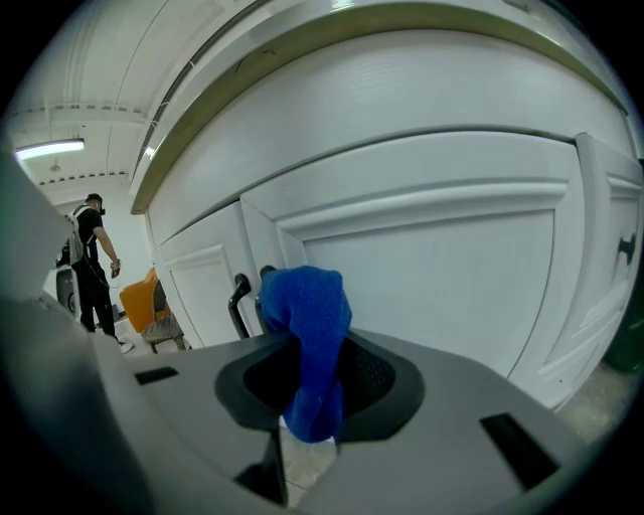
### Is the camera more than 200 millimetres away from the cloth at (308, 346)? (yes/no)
No.

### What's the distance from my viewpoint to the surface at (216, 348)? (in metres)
0.061 metres.

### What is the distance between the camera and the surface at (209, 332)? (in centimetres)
20.8 centimetres.

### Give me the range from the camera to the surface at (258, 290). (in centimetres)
12.9 centimetres.

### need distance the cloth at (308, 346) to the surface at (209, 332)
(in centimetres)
24.2 centimetres.

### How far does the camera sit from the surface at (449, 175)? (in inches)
2.5 inches.

